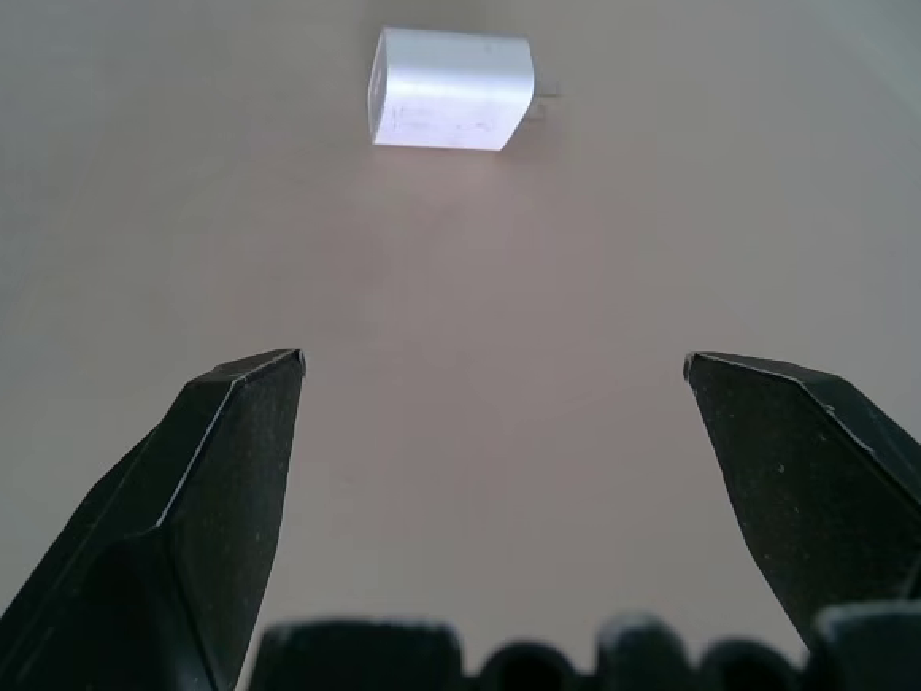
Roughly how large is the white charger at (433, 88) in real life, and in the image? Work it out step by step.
Physical size ≈ 5.5 cm
Edge pixels: (369, 85), (534, 95)
Size in the image = √((534 − 369)² + (95 − 85)²) = 165 px
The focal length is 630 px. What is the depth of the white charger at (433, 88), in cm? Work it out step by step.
Distance from the camera = focal length × physical size / size in the image = 630 × 5.5 / 165 = 21.0 cm
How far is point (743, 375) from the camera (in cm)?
8.5
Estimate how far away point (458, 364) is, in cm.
19.4
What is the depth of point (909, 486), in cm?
6.0
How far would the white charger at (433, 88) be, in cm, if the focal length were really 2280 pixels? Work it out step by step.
Distance from the camera = focal length × physical size / size in the image = 2280 × 5.5 / 165 = 76.0 cm
